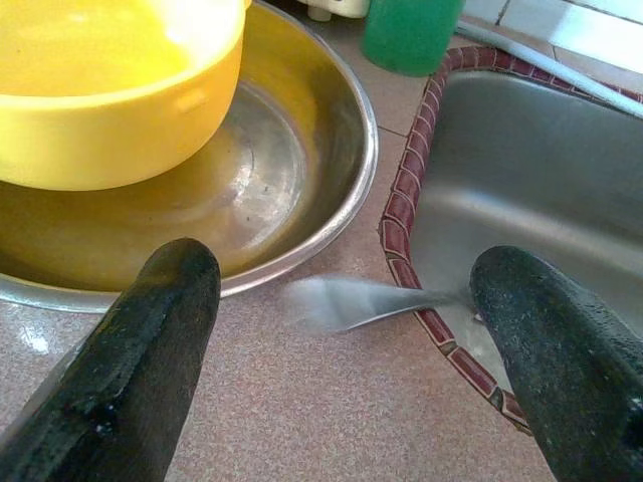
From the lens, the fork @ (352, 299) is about 15.0 centimeters away.
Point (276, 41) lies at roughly 18.8 centimeters from the camera.
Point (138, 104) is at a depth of 10.4 centimeters.
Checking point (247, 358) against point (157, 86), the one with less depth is point (157, 86).
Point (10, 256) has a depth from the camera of 13.2 centimeters.
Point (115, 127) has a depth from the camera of 10.5 centimeters.
